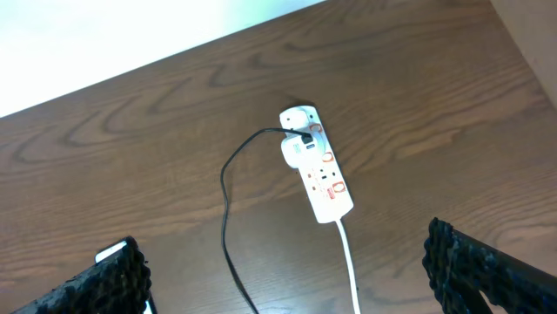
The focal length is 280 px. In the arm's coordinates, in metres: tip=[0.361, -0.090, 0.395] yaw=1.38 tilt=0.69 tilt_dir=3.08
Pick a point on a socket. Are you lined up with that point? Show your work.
Socket: pixel (318, 168)
Going straight down, the gripper lands at: (303, 236)
Gap right in the picture ≈ 0.027 m
Gap up in the picture ≈ 0.111 m
Picture right, in the arm's axes = (cos(yaw), sin(yaw)) = (cos(1.38), sin(1.38)) = (0.190, 0.982)
Picture up, in the arm's axes = (-sin(yaw), cos(yaw)) = (-0.982, 0.190)
Move = gap right × picture right + gap up × picture up = 0.027 × (0.190, 0.982) + 0.111 × (-0.982, 0.190) = (-0.104, 0.048) m
Goal = tip + move = (0.361, -0.090) + (-0.104, 0.048) = (0.257, -0.042) m
Distance to move = √((-0.104)² + 0.048²) = 0.115 m
Lined up (within 0.02 m)? 0.115 ≥ 0.02, so no
